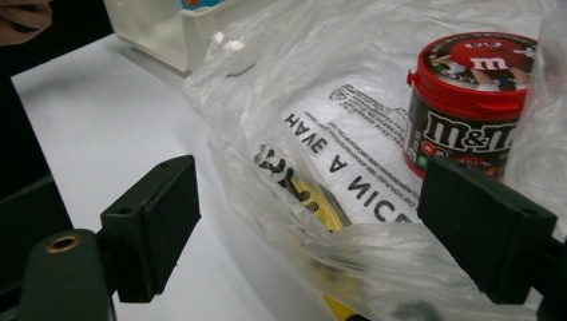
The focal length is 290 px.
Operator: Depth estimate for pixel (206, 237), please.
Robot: about 20 cm
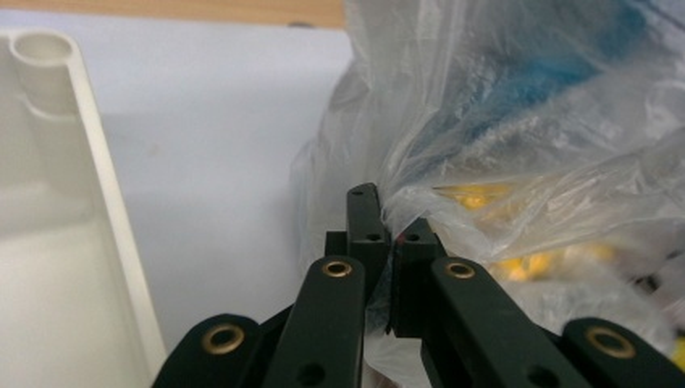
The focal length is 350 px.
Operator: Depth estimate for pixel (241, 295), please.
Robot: about 18 cm
